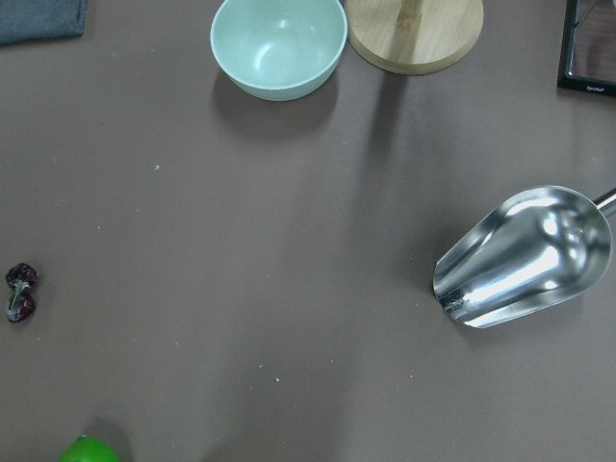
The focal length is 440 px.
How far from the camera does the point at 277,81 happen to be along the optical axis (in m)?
0.48

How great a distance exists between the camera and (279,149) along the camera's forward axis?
463mm

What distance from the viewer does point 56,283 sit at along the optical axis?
43.9 cm

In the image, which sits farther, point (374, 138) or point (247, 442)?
point (374, 138)

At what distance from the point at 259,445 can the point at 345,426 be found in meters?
0.08

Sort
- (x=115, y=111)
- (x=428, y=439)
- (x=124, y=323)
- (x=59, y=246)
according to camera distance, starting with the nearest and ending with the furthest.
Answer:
1. (x=428, y=439)
2. (x=124, y=323)
3. (x=59, y=246)
4. (x=115, y=111)

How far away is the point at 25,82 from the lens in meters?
0.51

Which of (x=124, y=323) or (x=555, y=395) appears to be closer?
(x=555, y=395)

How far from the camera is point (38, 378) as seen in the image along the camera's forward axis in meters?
0.41

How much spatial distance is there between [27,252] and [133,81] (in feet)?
0.71

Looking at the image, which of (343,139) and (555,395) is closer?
(555,395)

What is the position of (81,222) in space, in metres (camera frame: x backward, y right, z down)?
(-0.456, -0.233, -0.007)

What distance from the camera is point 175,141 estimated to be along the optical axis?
47.4 centimetres

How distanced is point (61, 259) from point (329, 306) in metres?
0.27

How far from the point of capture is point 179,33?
1.686ft

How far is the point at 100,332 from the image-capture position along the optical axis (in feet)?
1.39

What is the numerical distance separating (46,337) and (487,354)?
409 mm

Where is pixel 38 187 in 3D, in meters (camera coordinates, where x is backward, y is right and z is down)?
(-0.471, -0.287, -0.045)

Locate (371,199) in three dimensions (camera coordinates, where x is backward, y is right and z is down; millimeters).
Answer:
(-440, 61, -29)

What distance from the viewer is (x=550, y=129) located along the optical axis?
1.466 ft

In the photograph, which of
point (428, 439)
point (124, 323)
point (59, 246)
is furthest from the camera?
point (59, 246)

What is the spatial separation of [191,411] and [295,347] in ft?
0.35

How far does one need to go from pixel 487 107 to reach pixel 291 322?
296 mm
